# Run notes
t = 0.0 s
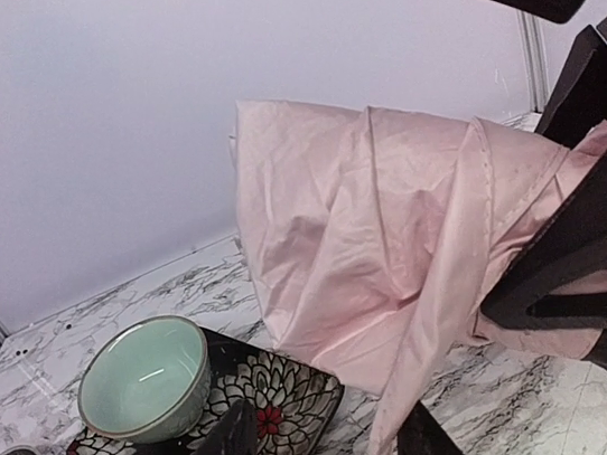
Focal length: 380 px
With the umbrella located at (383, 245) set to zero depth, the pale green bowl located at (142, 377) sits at 202 millimetres.
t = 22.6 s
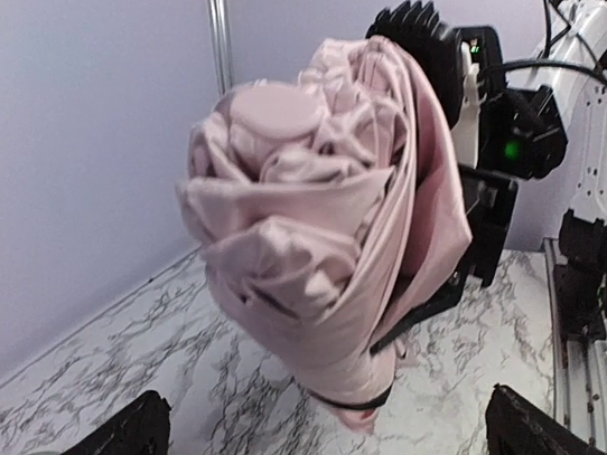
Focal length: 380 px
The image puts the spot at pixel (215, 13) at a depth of 816 millimetres.
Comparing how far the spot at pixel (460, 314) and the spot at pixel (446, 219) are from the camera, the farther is the spot at pixel (460, 314).
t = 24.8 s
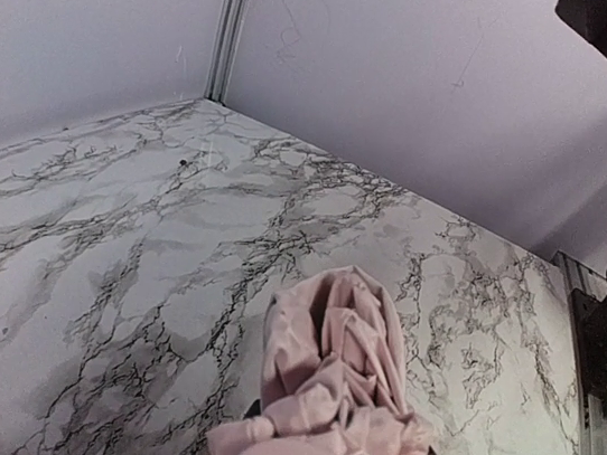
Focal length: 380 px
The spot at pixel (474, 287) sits 391 millimetres from the camera.
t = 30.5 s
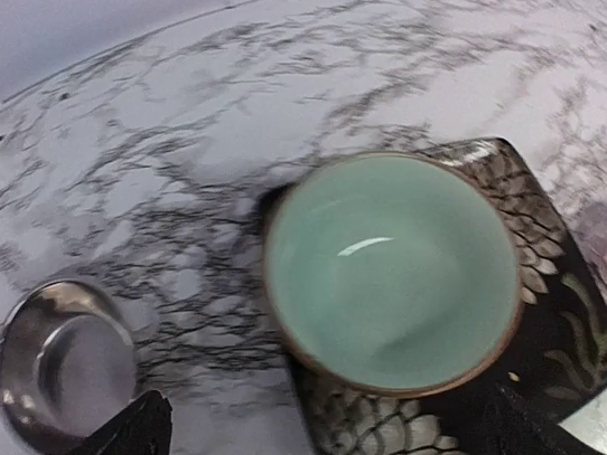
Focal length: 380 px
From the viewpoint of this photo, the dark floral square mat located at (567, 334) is 201 millimetres away.
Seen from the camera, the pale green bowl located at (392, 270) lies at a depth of 218 millimetres.
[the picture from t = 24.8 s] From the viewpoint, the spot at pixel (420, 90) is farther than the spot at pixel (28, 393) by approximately 384 millimetres.
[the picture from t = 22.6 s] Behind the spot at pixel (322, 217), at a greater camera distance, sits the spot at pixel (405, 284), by 24 millimetres.
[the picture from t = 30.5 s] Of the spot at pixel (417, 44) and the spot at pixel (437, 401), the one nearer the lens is the spot at pixel (437, 401).
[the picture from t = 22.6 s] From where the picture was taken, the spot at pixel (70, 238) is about 593 millimetres away.
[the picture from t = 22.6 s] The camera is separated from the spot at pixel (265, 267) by 74 millimetres.
